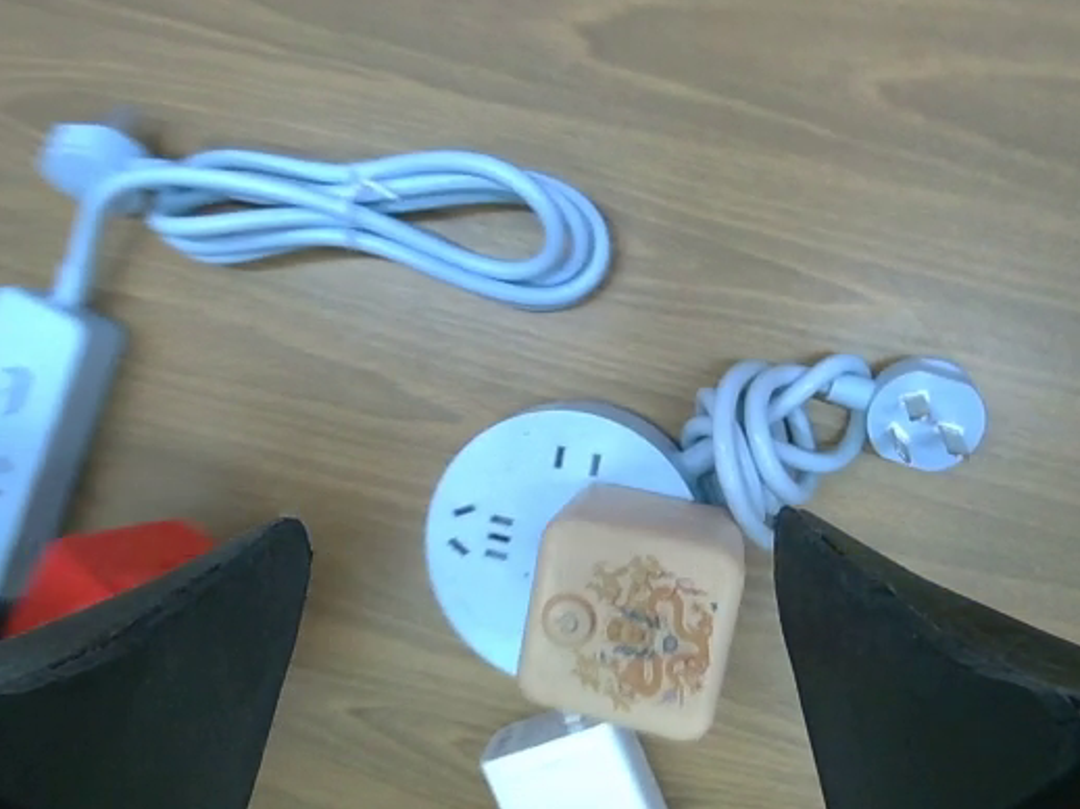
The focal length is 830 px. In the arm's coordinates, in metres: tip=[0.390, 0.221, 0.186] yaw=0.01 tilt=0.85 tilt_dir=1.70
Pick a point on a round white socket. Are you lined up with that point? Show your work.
Round white socket: at (528, 463)
Going straight down, the gripper lands at: (604, 469)
Offset right in the picture ≈ -0.027 m
Offset up in the picture ≈ 0.001 m
Picture right, in the arm's axes = (cos(yaw), sin(yaw)) = (cos(0.01), sin(0.01)) = (1.000, 0.010)
Picture up, in the arm's axes = (-sin(yaw), cos(yaw)) = (-0.010, 1.000)
Move = offset right · picture right + offset up · picture up = -0.027 · (1.000, 0.010) + 0.001 · (-0.010, 1.000) = (-0.027, 0.001) m
Target = tip + move = (0.390, 0.221) + (-0.027, 0.001) = (0.363, 0.222) m
Length of the move = √((-0.027)² + 0.001²) = 0.027 m
Lined up (within 0.02 m)? 0.027 ≥ 0.02, so no
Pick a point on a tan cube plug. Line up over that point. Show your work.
Tan cube plug: at (639, 572)
Going straight down, the gripper lands at: (604, 469)
Offset right in the picture ≈ 0.014 m
Offset up in the picture ≈ -0.022 m
Picture right, in the arm's axes = (cos(yaw), sin(yaw)) = (cos(0.01), sin(0.01)) = (1.000, 0.010)
Picture up, in the arm's axes = (-sin(yaw), cos(yaw)) = (-0.010, 1.000)
Move = offset right · picture right + offset up · picture up = 0.014 · (1.000, 0.010) + (-0.022) · (-0.010, 1.000) = (0.014, -0.022) m
Target = tip + move = (0.390, 0.221) + (0.014, -0.022) = (0.404, 0.199) m
Length of the move = √(0.014² + (-0.022)²) = 0.026 m
Already lined up (within 0.02 m)? 0.026 ≥ 0.02, so no
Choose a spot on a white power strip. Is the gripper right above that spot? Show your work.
White power strip: at (42, 359)
Going straight down, the gripper lands at: (604, 469)
Offset right in the picture ≈ -0.218 m
Offset up in the picture ≈ 0.041 m
Picture right, in the arm's axes = (cos(yaw), sin(yaw)) = (cos(0.01), sin(0.01)) = (1.000, 0.010)
Picture up, in the arm's axes = (-sin(yaw), cos(yaw)) = (-0.010, 1.000)
Move = offset right · picture right + offset up · picture up = -0.218 · (1.000, 0.010) + 0.041 · (-0.010, 1.000) = (-0.218, 0.039) m
Target = tip + move = (0.390, 0.221) + (-0.218, 0.039) = (0.172, 0.260) m
Length of the move = √((-0.218)² + 0.039²) = 0.221 m
Lined up (within 0.02 m)? 0.221 ≥ 0.02, so no
